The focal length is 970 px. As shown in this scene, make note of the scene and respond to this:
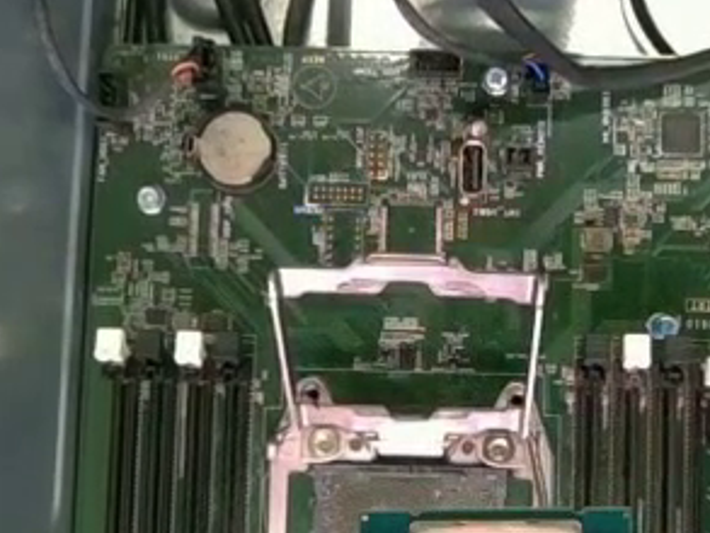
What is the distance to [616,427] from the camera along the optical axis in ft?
0.821

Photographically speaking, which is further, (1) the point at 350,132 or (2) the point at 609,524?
(1) the point at 350,132

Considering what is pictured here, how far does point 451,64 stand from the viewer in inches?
10.38

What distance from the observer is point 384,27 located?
11.13 inches

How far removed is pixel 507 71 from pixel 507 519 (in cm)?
14.2

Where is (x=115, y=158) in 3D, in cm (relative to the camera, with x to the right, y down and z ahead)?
(-6.6, -3.0, 27.4)

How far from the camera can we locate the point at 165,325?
10.57 inches

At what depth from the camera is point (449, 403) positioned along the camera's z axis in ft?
0.850

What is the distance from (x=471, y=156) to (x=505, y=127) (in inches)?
0.71

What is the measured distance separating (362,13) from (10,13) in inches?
3.96

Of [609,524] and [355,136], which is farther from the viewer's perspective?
[355,136]

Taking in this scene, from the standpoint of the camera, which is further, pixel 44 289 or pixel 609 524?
pixel 44 289

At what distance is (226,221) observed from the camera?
0.269 meters

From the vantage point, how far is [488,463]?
0.251m

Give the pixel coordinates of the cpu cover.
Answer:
[408, 282]

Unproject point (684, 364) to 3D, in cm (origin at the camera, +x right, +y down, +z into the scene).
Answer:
(8.3, 2.5, 23.7)

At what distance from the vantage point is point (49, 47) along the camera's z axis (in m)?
0.241

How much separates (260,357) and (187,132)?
0.212 ft
